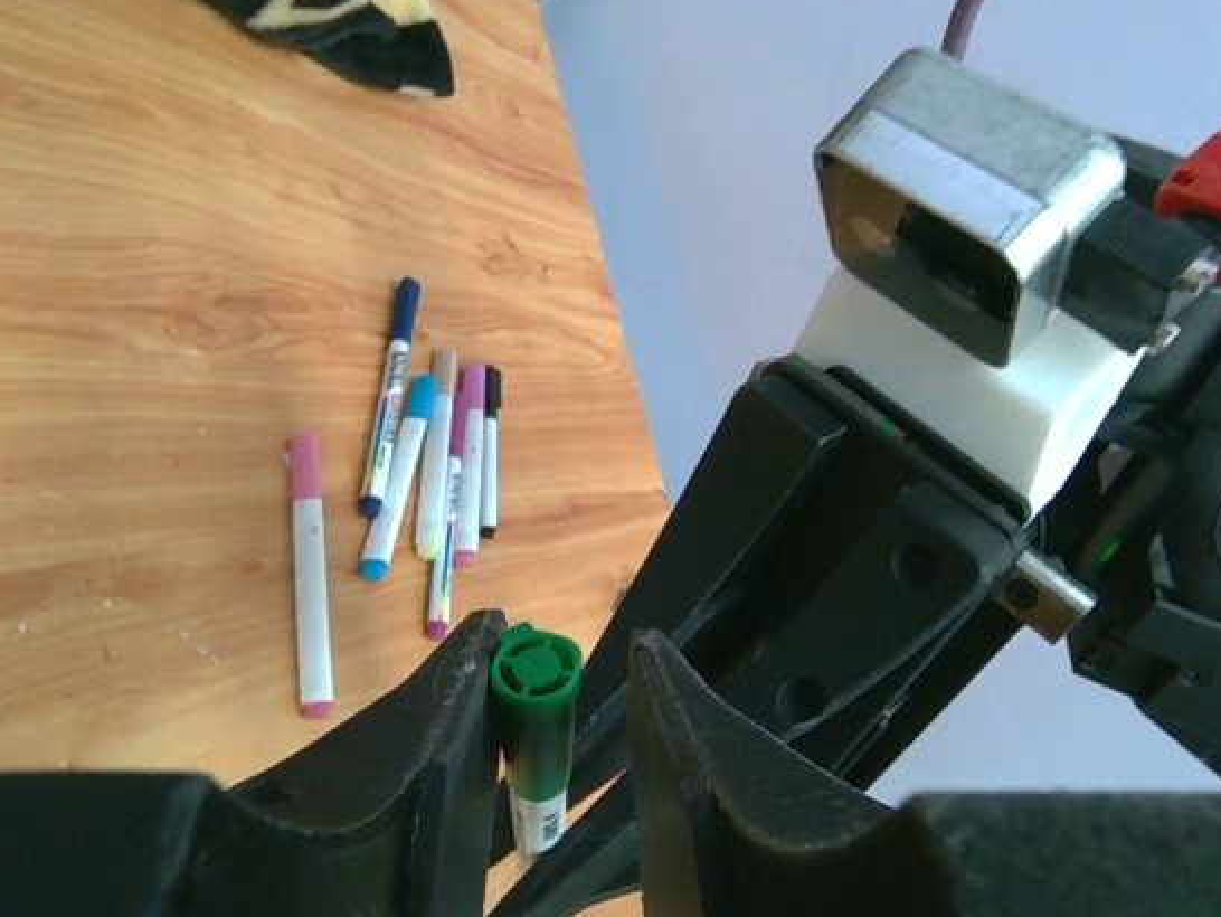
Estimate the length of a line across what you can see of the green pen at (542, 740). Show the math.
Actual span: about 1.1 cm
Opposite edges: (499, 740), (571, 740)
Span in the image = 571 - 499 = 72 px
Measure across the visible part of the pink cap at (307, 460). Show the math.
Actual span: about 2.8 cm
Opposite edges: (307, 435), (307, 497)
Span in the image = 497 - 435 = 62 px
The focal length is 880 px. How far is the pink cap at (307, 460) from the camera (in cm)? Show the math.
Depth = focal length * actual span / span in the image = 880 * 2.8 / 62 = 39.7 cm
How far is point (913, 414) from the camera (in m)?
0.171
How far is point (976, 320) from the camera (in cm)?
14.8
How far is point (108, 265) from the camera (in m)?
0.327
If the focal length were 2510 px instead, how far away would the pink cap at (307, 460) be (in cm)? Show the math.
Depth = focal length * actual span / span in the image = 2510 * 2.8 / 62 = 113.4 cm
